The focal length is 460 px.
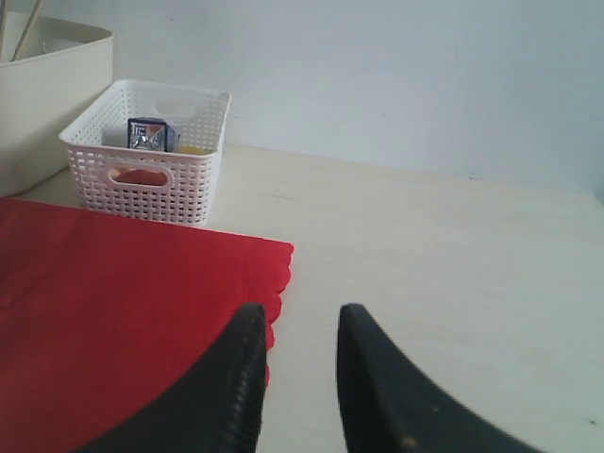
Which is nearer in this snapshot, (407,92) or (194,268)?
(194,268)

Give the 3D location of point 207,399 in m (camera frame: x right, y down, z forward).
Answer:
(-0.015, 0.030, 0.074)

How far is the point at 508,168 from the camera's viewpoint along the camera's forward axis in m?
0.682

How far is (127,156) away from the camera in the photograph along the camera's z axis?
43.8cm

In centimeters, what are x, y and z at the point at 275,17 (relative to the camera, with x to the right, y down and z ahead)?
(-3.2, -24.4, 59.8)

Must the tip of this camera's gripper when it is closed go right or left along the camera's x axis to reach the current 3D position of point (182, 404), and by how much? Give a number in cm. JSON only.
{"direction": "left", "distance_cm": 2.0}

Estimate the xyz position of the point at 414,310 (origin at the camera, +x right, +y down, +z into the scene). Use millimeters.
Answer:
(104, 94, 426)

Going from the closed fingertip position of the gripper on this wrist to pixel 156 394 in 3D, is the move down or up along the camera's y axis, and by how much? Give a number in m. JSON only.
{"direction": "down", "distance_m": 0.090}

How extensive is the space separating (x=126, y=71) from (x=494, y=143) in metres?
0.526

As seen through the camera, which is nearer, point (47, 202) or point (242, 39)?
point (47, 202)

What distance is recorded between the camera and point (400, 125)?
660 millimetres

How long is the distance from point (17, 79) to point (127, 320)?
0.829 feet

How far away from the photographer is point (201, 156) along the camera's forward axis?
439 mm

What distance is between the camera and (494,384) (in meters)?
0.365

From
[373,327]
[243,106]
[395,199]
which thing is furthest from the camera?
[243,106]

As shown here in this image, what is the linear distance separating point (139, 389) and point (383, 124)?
0.481 m

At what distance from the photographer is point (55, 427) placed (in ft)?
0.920

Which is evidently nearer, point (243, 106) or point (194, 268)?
point (194, 268)

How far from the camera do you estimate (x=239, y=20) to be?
60.4 cm

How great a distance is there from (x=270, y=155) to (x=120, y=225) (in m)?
0.272

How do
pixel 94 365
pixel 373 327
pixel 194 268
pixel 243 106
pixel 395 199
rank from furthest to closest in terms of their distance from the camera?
1. pixel 243 106
2. pixel 395 199
3. pixel 194 268
4. pixel 94 365
5. pixel 373 327

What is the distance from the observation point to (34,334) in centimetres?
33.6

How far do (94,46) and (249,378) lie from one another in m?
0.543

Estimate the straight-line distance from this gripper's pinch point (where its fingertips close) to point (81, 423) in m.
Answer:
0.235

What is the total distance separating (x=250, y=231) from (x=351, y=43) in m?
0.288

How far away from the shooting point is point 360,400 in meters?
0.088

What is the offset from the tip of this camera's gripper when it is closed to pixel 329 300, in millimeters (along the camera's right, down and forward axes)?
(25, 50, 301)
